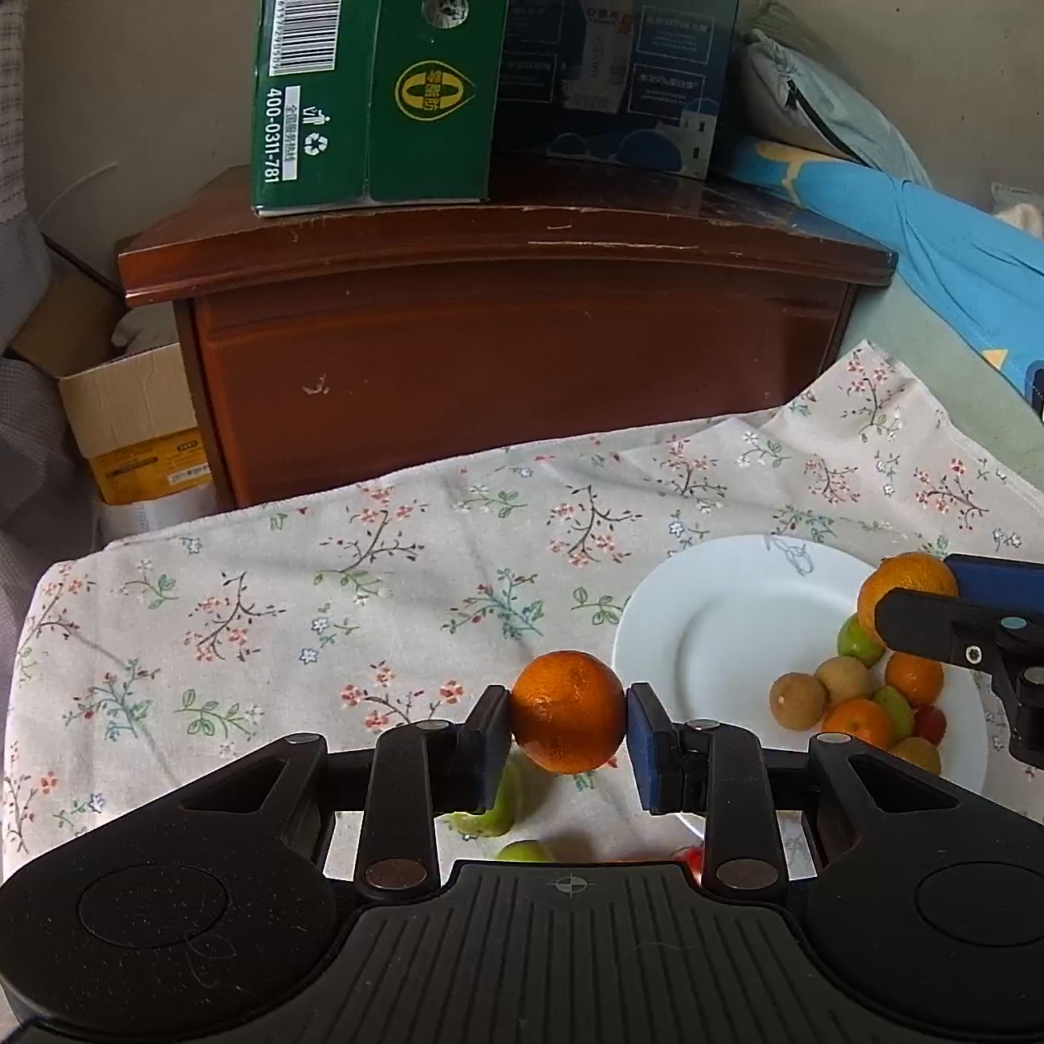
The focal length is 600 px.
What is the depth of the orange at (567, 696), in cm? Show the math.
Actual span ≈ 3.0 cm
Edge pixels: (567, 650), (567, 773)
Span in pixels = 773 − 650 = 123 px
Depth = focal length × actual span ÷ span in pixels = 600 × 3.0 ÷ 123 = 14.6 cm
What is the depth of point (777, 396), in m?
0.439
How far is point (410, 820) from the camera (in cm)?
7.2
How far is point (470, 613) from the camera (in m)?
0.288
